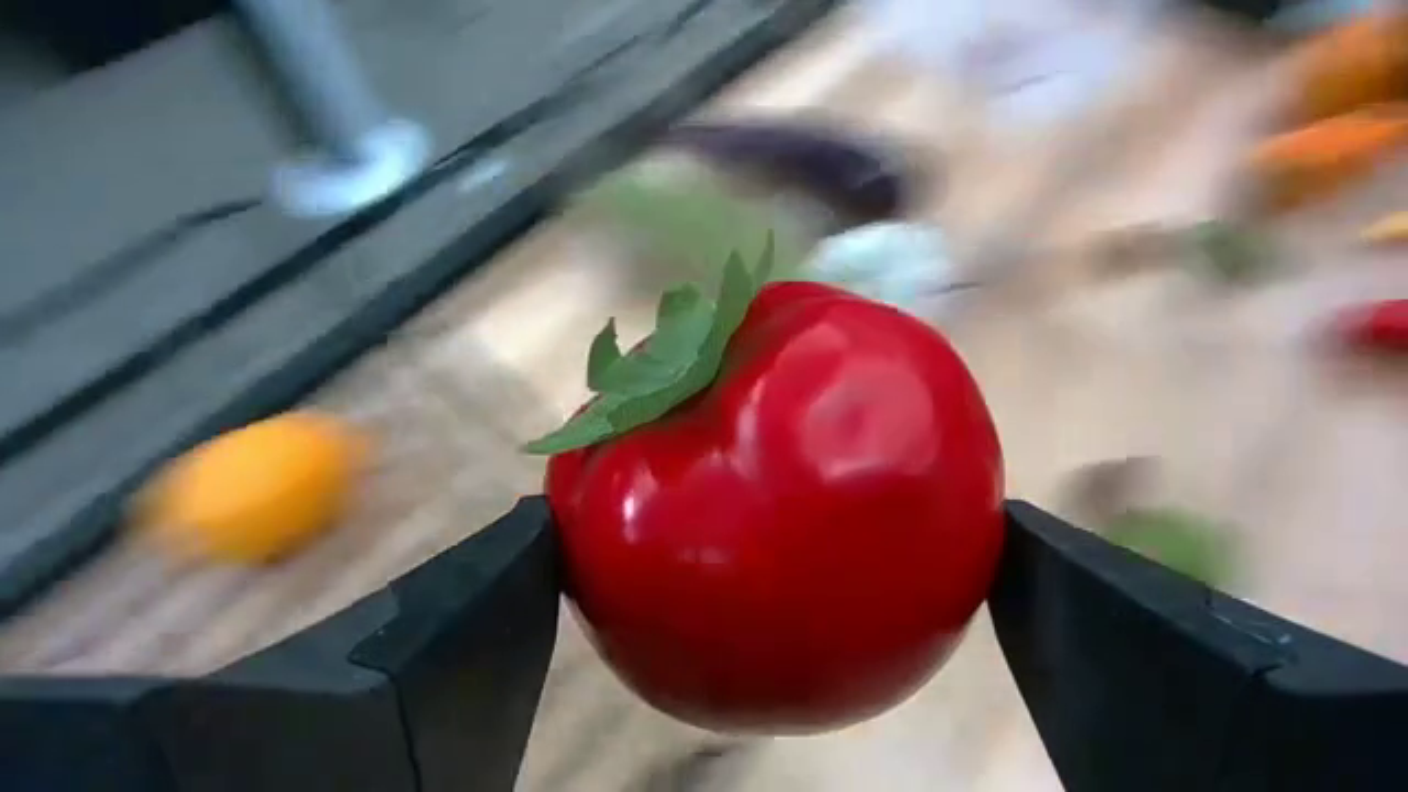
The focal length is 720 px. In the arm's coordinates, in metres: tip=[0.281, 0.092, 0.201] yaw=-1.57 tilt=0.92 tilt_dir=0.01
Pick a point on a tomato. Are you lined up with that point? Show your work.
Tomato: at (779, 524)
Where the gripper would land if lowered straight down: (776, 526)
Gap right in the picture ≈ -0.002 m
Gap up in the picture ≈ -0.011 m
Picture right, in the arm's axes = (cos(yaw), sin(yaw)) = (cos(-1.57), sin(-1.57)) = (0.001, -1.000)
Picture up, in the arm's axes = (-sin(yaw), cos(yaw)) = (1.000, 0.001)
Move = gap right × picture right + gap up × picture up = -0.002 × (0.001, -1.000) + (-0.011) × (1.000, 0.001) = (-0.011, 0.002) m
Goal = tip + move = (0.281, 0.092) + (-0.011, 0.002) = (0.270, 0.094) m
Length of the move = √((-0.011)² + 0.002²) = 0.011 m
Lined up (within 0.02 m)? 0.011 < 0.02, so yes
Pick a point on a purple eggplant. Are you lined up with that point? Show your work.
Purple eggplant: at (815, 157)
Where the gripper would land if lowered straight down: (776, 526)
Gap right in the picture ≈ 0.047 m
Gap up in the picture ≈ 0.299 m
Picture right, in the arm's axes = (cos(yaw), sin(yaw)) = (cos(-1.57), sin(-1.57)) = (0.001, -1.000)
Picture up, in the arm's axes = (-sin(yaw), cos(yaw)) = (1.000, 0.001)
Move = gap right × picture right + gap up × picture up = 0.047 × (0.001, -1.000) + 0.299 × (1.000, 0.001) = (0.299, -0.047) m
Goal = tip + move = (0.281, 0.092) + (0.299, -0.047) = (0.580, 0.045) m
Length of the move = √(0.299² + (-0.047)²) = 0.303 m
Lined up (within 0.02 m)? 0.303 ≥ 0.02, so no
